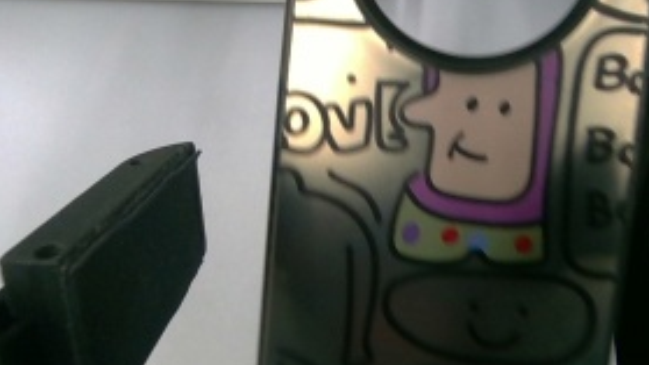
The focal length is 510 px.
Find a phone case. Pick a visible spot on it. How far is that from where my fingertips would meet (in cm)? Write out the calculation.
Where the fingertips would meet: at (417, 168), depth ~ 11.4 cm
Phone case: at (454, 163), depth ~ 10.8 cm
Forward = object depth - fingertip depth = 10.8 - 11.4 = -0.6 cm
Right of the fingertips ~ 0.7 cm
Down from the fingertips ~ -0.1 cm
Total distance = sqrt(forward**2 + right**2 + down**2) = sqrt((-0.6)**2 + 0.7**2 + (-0.1)**2) = 0.9 cm
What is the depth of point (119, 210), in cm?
6.5
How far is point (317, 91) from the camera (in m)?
0.11
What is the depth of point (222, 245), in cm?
21.5
